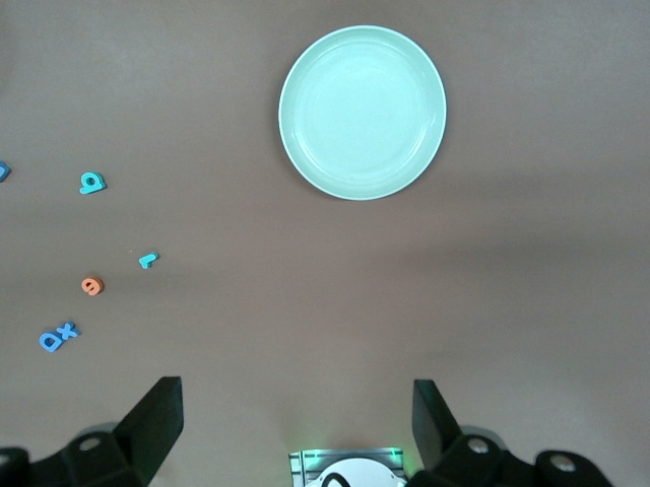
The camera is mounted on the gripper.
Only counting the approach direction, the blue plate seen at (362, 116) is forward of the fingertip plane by 34.3 centimetres.
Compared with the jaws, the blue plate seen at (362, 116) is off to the right.
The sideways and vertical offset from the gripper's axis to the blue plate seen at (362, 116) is 5.6 centimetres to the right and 18.0 centimetres up.
